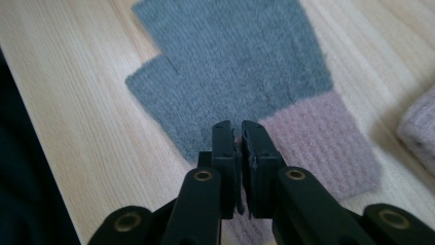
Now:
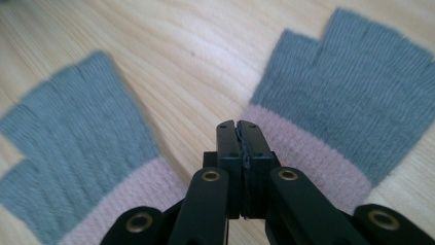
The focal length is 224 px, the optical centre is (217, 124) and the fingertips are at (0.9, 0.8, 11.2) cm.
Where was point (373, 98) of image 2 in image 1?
out of view
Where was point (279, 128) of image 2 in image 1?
out of view
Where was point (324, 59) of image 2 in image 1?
out of view
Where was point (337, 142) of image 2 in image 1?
out of view
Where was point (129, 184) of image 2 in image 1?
[296, 113]
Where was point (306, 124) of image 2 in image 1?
out of view
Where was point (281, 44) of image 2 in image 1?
out of view
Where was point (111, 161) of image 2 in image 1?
[273, 80]
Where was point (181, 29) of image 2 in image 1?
out of view
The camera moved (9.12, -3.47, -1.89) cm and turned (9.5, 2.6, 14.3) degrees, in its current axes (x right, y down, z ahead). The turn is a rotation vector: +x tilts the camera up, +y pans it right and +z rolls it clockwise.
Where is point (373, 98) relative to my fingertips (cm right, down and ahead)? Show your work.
In image 1: out of view, so can't triangulate
Depth by eye: about 14.3 cm
Right of the camera = (x - centre x) * depth / focal length = (373 - 217) * 14.3 / 224 = 10.0 cm
Down from the camera = (y - centre y) * depth / focal length = (98 - 124) * 14.3 / 224 = -1.7 cm
Offset = (right, down, depth) - fingertips = (10.0, -1.7, 14.3) - (0.9, 0.8, 11.2) = (9.1, -2.5, 3.1) cm
Is that point where the fingertips would close? no
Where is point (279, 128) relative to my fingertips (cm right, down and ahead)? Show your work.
In image 1: out of view, so can't triangulate
Depth by eye: about 13.6 cm
Right of the camera = (x - centre x) * depth / focal length = (279 - 217) * 13.6 / 224 = 3.8 cm
Down from the camera = (y - centre y) * depth / focal length = (128 - 124) * 13.6 / 224 = 0.2 cm
Offset = (right, down, depth) - fingertips = (3.8, 0.2, 13.6) - (0.9, 0.8, 11.2) = (2.9, -0.6, 2.4) cm
Is that point where the fingertips would close? no
